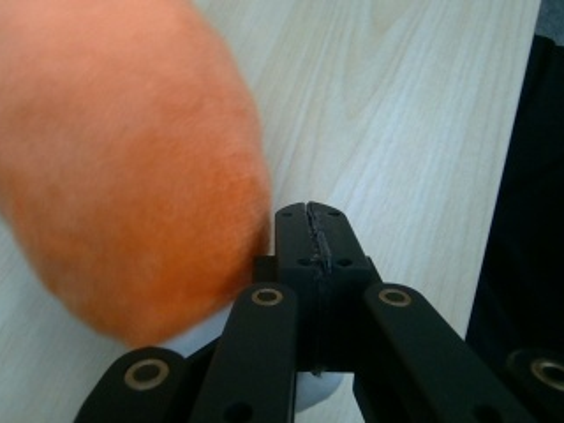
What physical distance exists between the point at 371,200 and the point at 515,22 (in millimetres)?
117

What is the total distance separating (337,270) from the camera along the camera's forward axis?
80mm

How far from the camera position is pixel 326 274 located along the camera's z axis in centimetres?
8.0

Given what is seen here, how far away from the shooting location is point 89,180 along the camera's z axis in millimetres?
99

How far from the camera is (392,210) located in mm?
147

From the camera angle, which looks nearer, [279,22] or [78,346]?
[78,346]

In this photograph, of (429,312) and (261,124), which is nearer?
(429,312)

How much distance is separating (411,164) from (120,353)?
125 mm

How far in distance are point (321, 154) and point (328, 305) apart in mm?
77

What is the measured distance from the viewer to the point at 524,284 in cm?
25.3

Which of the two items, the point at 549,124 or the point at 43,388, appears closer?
the point at 43,388

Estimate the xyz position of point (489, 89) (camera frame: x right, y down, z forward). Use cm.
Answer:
(9.0, -5.3, 16.7)

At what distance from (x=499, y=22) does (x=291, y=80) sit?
0.348 feet

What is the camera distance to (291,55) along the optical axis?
0.497 ft

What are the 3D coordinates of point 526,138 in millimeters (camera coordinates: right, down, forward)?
(174, -52, 275)

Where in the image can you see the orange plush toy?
(111, 168)

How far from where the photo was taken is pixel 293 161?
14.3 cm

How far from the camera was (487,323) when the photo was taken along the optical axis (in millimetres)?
253
